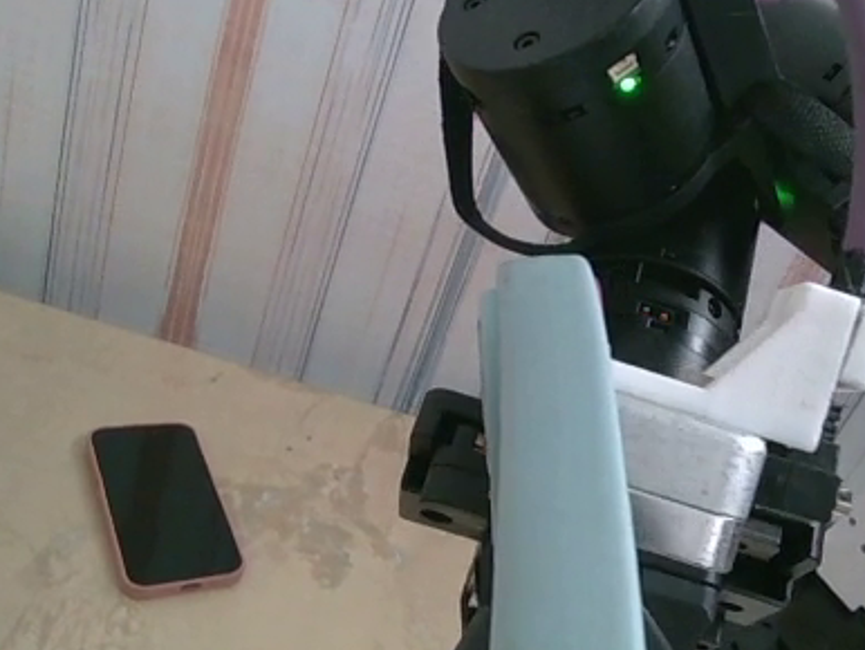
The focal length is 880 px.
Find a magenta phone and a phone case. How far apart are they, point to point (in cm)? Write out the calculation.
Magenta phone: pixel (173, 536), depth: about 55.6 cm
Phone case: pixel (137, 592), depth: about 51.8 cm
Offset in the image plane: about 2.6 cm
Depth offset = 55.6 - 51.8 = 3.8 cm
Distance = sqrt(offset in the image plane^2 + depth offset^2) = sqrt(2.6^2 + 3.8^2) = 4.6 cm
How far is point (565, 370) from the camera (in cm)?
8.5
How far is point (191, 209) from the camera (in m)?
0.753
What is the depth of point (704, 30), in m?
0.205
